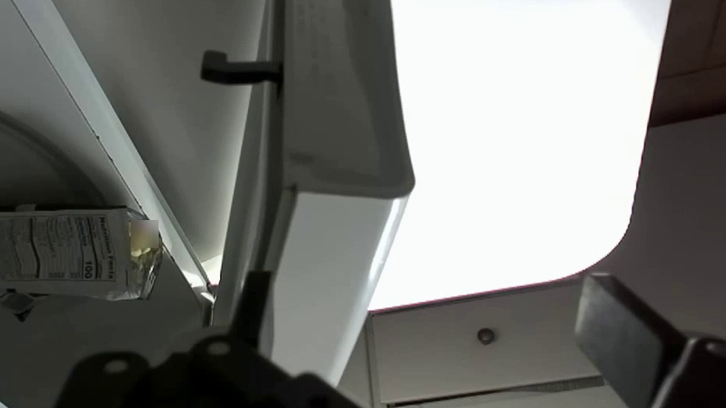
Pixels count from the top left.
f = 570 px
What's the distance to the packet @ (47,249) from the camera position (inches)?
17.1 in.
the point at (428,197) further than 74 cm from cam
No.
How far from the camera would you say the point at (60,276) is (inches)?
17.1 in.
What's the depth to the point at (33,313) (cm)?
55.5 cm.
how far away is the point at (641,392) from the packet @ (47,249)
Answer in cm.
43.4 cm.
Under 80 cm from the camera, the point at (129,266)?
Yes.
